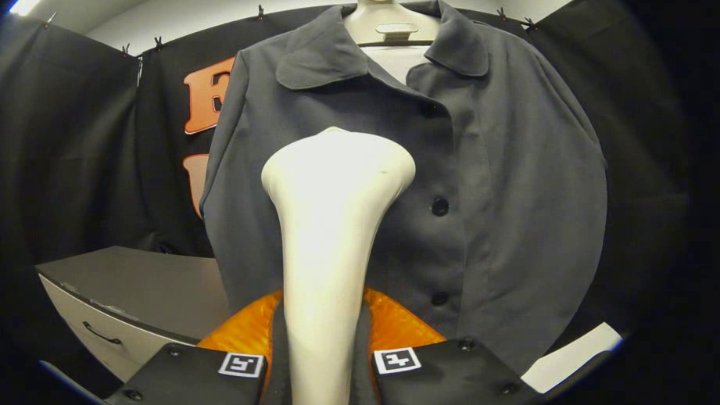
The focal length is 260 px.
Which one is less deep in the scene, pixel (265, 79) or the grey cabinet at (140, 297)? Answer in a sentence.
Pixel (265, 79) is nearer.
distance camera pixel (343, 259)
(Unit: centimeters) Roughly is fine. Answer in a sentence.
Pixel (343, 259) sits about 11 cm away.
What's the distance to pixel (140, 29) from the camera position? (Unit: centimeters) Roughly is fine. Tell me briefly.
Looks like 76 cm.
For the log: distance between pixel (110, 223) and the grey cabinet at (140, 297)? (Unit: centimeters) Roughly is fine. Answer in a sentence.
I'd say 75 cm.
Would you say pixel (110, 223) lies more than 200 cm from where the camera is? Reply YES or NO.
NO.
What's the distance to pixel (195, 100) from the camera position? (Unit: centimeters) Roughly is fine. Answer in a sentence.
Its depth is about 81 cm.
Estimate the camera's range to pixel (510, 274). (Unit: centimeters) Roughly is fine. Tell me briefly.
Around 21 cm.
What's the depth of pixel (368, 123) in this frame? (Unit: centimeters) Roughly is fine. Tell me briefly.
Maybe 22 cm.
